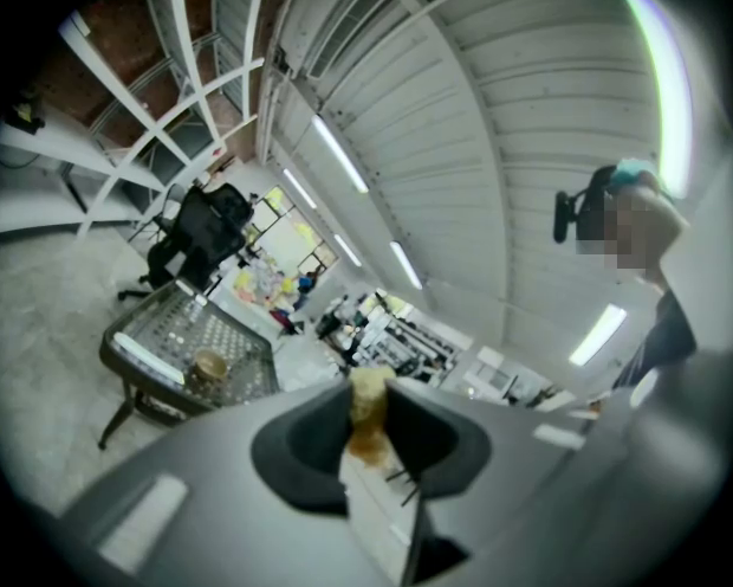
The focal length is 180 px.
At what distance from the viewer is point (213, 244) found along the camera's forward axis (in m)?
0.850

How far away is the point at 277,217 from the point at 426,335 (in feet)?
16.775

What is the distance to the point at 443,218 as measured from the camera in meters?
2.078

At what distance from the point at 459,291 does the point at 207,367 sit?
3.378m

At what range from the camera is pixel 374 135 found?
68.17 inches

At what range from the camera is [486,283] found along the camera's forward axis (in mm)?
2337

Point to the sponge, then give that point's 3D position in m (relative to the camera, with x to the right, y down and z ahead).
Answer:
[369,406], at (0.002, 0.064, 0.091)

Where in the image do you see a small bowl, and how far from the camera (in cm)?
(206, 366), 41.6 cm

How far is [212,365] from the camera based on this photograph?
0.435m

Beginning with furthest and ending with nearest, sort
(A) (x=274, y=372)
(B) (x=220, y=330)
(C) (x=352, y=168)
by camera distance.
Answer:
(C) (x=352, y=168) → (A) (x=274, y=372) → (B) (x=220, y=330)

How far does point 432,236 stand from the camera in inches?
98.81

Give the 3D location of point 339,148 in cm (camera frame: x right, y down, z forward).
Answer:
(-32.2, -176.8, 178.9)

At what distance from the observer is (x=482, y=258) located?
2070mm

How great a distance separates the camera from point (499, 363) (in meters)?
2.898

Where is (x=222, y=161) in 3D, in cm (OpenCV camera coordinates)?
(-306.9, -282.2, 261.9)

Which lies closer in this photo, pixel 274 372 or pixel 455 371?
pixel 274 372

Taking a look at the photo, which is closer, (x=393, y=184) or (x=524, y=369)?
(x=393, y=184)

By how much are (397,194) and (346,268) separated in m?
3.077

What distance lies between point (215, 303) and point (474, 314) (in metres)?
3.716
